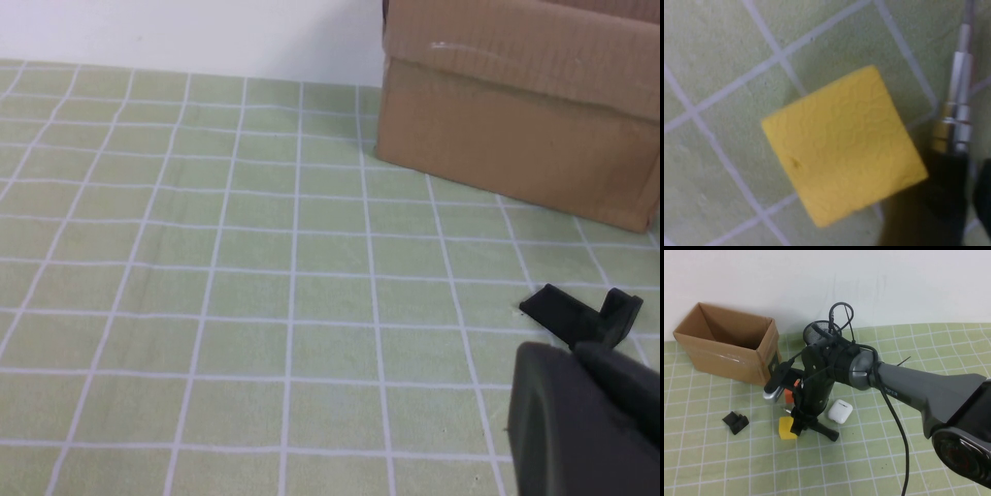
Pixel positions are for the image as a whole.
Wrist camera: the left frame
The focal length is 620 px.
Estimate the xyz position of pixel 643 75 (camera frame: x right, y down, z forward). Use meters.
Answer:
(0.181, -0.106, 0.360)

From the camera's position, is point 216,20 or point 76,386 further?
point 216,20

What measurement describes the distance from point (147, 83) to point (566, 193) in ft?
1.154

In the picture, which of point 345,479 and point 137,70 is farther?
point 137,70

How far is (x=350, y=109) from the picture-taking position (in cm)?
53.3

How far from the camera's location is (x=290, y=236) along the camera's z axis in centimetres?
40.4

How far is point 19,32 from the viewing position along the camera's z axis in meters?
0.534

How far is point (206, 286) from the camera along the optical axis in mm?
365

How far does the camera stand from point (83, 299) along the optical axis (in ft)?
1.158

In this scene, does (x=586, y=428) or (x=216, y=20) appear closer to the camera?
(x=586, y=428)

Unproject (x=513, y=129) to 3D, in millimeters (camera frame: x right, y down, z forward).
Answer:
(124, -88, 417)

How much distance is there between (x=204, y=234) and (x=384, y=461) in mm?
189

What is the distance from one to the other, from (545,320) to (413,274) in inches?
3.16

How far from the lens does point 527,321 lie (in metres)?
0.360

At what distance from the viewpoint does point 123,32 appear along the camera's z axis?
0.532 metres

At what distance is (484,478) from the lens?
0.285 metres

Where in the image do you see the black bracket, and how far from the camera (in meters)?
(581, 315), 0.349 meters

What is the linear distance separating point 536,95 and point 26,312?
1.073 feet
